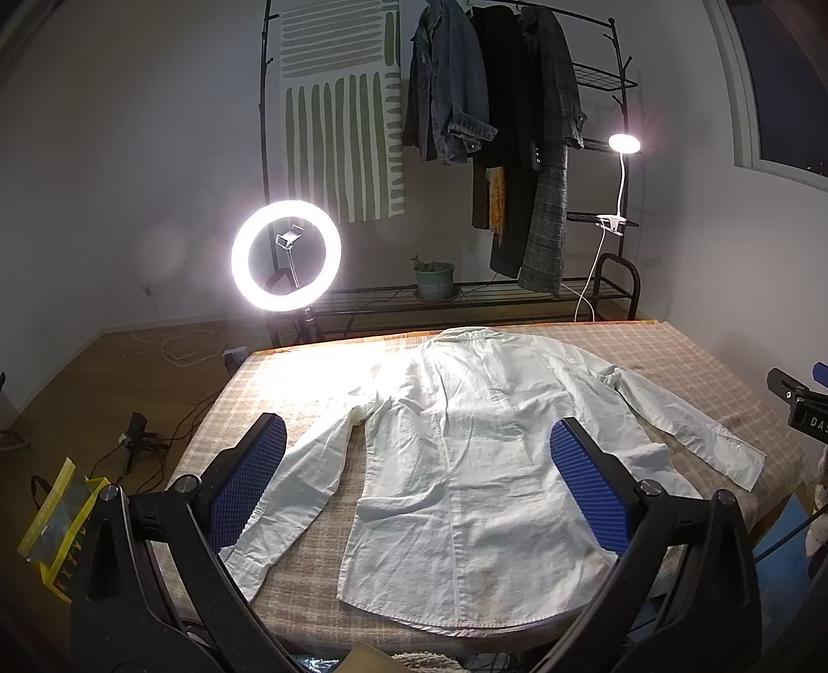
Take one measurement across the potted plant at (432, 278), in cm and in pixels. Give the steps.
True span: about 13.7 cm
Opposite edges: (432, 261), (432, 300)
Span in the image = 300 - 261 = 39 px
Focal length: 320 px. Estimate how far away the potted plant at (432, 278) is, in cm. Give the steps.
Depth = focal length * true span / span in the image = 320 * 13.7 / 39 = 112.4 cm
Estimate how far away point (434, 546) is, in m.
0.291
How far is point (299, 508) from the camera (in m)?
0.344
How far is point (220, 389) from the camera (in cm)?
111.8
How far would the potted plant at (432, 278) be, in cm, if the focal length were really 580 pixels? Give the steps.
Depth = focal length * true span / span in the image = 580 * 13.7 / 39 = 203.7 cm
